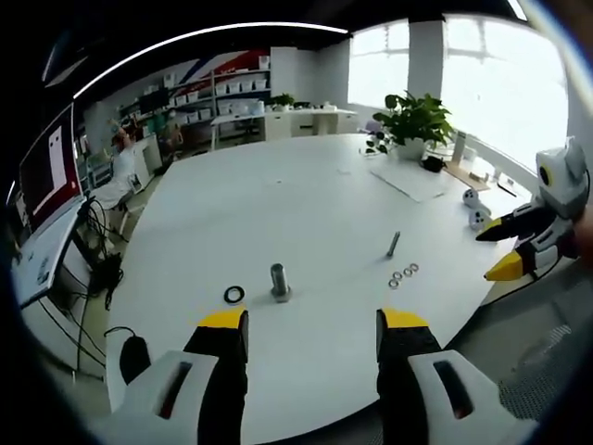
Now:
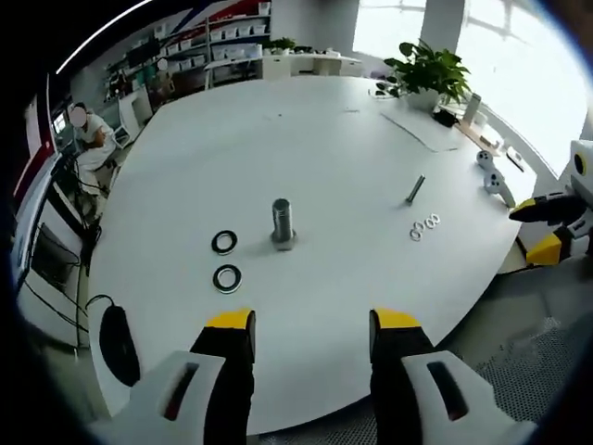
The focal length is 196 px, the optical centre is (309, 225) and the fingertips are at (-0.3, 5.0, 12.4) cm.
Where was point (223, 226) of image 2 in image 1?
[232, 282]
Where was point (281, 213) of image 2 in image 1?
[277, 274]
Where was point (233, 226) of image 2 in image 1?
[241, 282]
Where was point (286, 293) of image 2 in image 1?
[283, 335]
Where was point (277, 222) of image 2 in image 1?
[275, 281]
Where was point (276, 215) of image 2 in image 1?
[274, 275]
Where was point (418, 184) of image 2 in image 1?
[395, 239]
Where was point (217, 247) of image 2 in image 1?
[228, 299]
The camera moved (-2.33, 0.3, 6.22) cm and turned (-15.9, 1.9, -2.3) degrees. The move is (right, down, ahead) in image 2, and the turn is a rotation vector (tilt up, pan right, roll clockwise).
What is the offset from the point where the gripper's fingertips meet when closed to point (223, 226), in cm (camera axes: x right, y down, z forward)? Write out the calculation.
Match in image 1: (232, 282)
Lens distortion: small
Without the rotation = (232, 282) rotated by (15.9, -1.9, 2.3) degrees = (226, 223)
Disparity in x = 226 - 223 = 3 px, too small to triangulate
Depth by eye ≈ 24.9 cm
Right of the camera ≈ -11.6 cm
Down from the camera ≈ 0.2 cm
Offset = (right, down, depth) - fingertips = (-11.6, 0.2, 24.9) - (-0.3, 5.0, 12.4) = (-11.3, -4.8, 12.5) cm
Would closing now pinch that exact spot? no
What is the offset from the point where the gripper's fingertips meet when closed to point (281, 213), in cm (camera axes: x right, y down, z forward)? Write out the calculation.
Match in image 1: (277, 274)
Lens distortion: small
Without the rotation = (277, 274) rotated by (15.9, -1.9, 2.3) degrees = (270, 217)
Disparity in x = 270 - 281 = -11 px
Pixels from centre = 270 - 309 = -39 px
Depth = (focal length · move right - pixels from centre · move ahead) / disparity = (196 · (-2.33) - (-39) · 6.22) / (-11) = (-456.68 - (-242.58)) / (-11) = -214.1 / (-11) = 19.5 cm
Right of the camera = (x - centre x) · depth / focal length = (281 - 309) · 19.5 / 196 = -2.8 cm
Down from the camera = (y - centre y) · depth / focal length = (213 - 225) · 19.5 / 196 = -1.2 cm
Offset = (right, down, depth) - fingertips = (-2.8, -1.2, 19.5) - (-0.3, 5.0, 12.4) = (-2.5, -6.2, 7.1) cm
Would closing now pinch that exact spot? no
